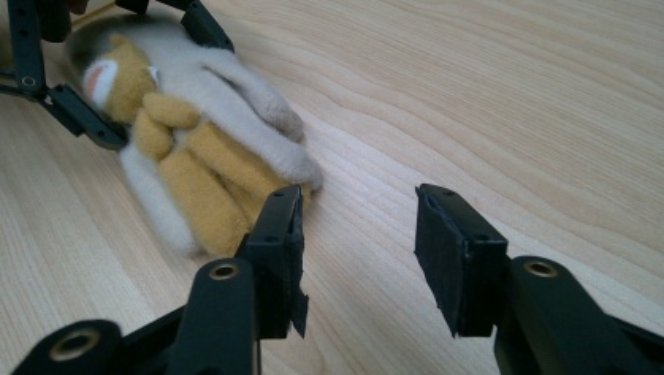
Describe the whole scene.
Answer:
Soft grey and tan plush lies on a pale wood-grain surface at the upper left. Black gripper jaws reach in from the bottom, and another black gripper-like mechanism is beside the plush at the top left. The right side of the surface is mostly clear.
I'd like the distance from the camera to the spot at (21, 336).
Answer:
The spot at (21, 336) sits about 15.1 cm away.
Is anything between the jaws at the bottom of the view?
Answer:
No, the jaws at the bottom are open with nothing between them.
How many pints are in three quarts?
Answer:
There are six pints in three quarts.
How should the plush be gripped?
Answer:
Gently, around its soft body.
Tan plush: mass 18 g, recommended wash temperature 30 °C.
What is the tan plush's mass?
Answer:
The tan plush has a mass of 18 g.
